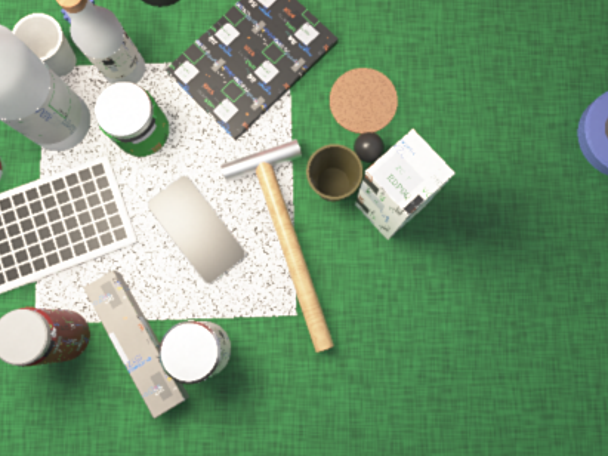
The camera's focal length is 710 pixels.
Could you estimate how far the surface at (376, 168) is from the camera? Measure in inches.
30.0
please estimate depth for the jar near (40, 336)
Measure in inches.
31.9
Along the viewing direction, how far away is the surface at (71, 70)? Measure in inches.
39.7
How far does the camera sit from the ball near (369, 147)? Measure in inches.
37.3
